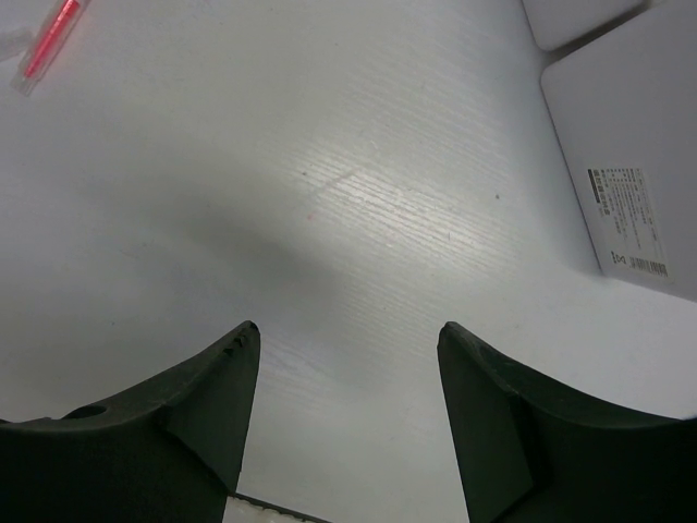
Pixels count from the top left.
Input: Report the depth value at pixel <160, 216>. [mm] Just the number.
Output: 236
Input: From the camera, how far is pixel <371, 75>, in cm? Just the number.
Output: 24.1
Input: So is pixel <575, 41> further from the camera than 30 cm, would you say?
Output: no
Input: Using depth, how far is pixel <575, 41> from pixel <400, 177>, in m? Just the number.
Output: 0.120
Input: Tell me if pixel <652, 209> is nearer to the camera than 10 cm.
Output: no
